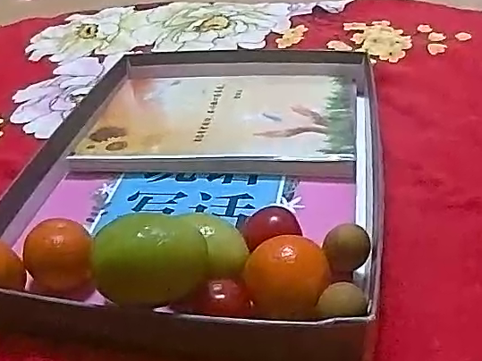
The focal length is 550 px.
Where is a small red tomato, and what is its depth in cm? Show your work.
Position in the image: (216, 298)
Edges: (189, 298), (249, 298)
Apparent size = 249 - 189 = 60 px
Actual size ≈ 2.7 cm
Distance = focal length · actual size / apparent size = 550 · 2.7 / 60 = 24.8 cm
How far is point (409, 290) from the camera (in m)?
0.270
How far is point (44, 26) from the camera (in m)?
0.643
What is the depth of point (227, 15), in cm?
60.1
